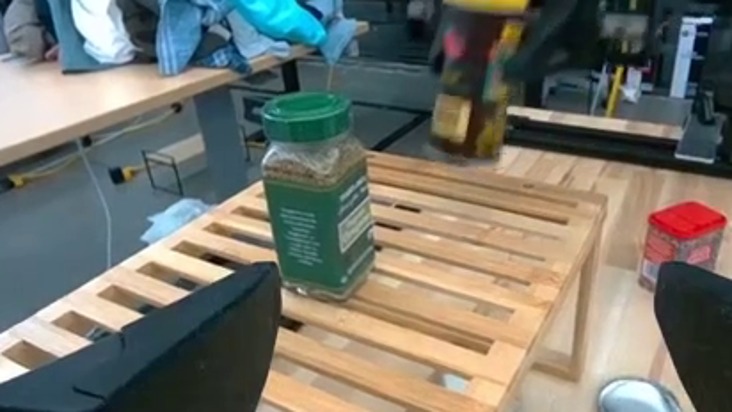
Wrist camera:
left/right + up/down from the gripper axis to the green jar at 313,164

2.3 inches left, 1.1 inches down.

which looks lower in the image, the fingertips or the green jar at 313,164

The fingertips.

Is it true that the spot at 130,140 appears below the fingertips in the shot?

No.

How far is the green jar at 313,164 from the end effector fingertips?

7.3 inches.

